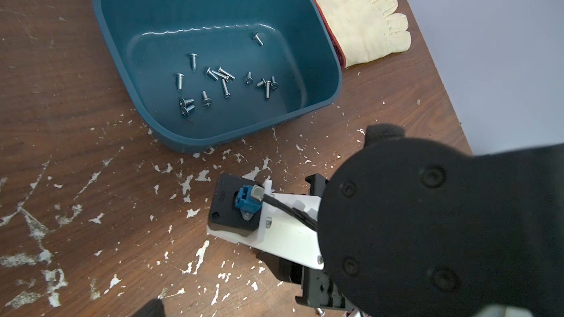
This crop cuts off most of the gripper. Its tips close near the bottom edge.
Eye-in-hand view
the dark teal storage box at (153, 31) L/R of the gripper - left
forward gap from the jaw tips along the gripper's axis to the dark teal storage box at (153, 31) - 23.4 centimeters
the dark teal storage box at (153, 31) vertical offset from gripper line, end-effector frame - up: 12.6 centimeters
